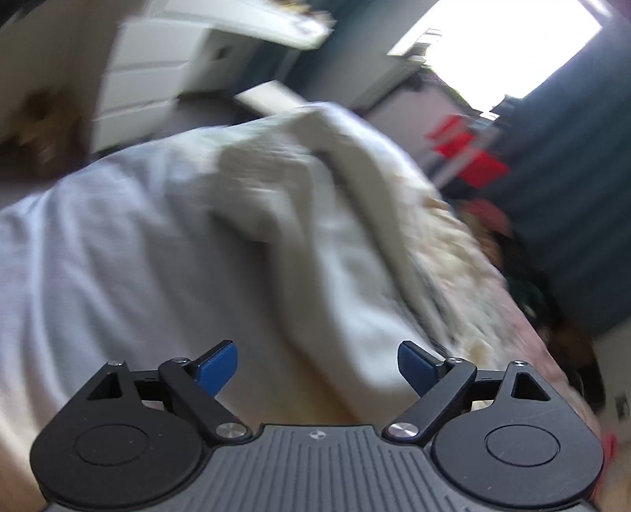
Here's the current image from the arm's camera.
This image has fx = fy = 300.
Prompt: the depth at the bed seen at [465, 252] (centimetres)?
Response: 58

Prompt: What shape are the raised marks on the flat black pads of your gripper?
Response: They are round.

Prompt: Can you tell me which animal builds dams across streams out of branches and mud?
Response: Beavers build dams from branches and mud.

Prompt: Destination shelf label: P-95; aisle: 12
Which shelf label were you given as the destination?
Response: The destination shelf label is P-95.

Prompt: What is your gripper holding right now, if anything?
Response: Nothing.

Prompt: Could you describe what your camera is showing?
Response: A gripper with black and blue jaws is open in front of a bed with a bunched-up cream cloth on it, with white drawers, a dark blue curtain and a bright window in the background.

